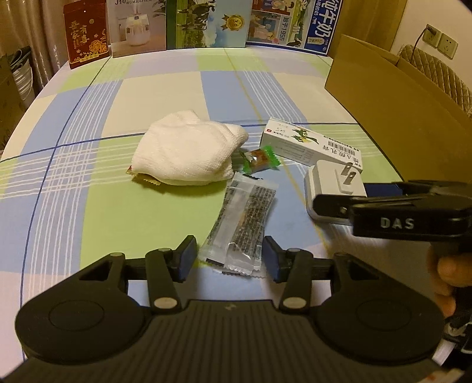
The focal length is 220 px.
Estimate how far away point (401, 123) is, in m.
0.240
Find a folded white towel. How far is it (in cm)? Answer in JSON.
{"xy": [188, 153], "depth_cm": 18.3}
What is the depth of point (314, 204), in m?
0.185
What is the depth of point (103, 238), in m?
0.168
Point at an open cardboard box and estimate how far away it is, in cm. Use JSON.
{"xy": [398, 111], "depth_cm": 23.9}
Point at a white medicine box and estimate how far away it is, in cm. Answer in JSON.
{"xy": [310, 144], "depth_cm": 23.6}
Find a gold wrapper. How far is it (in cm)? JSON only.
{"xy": [144, 177], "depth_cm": 19.5}
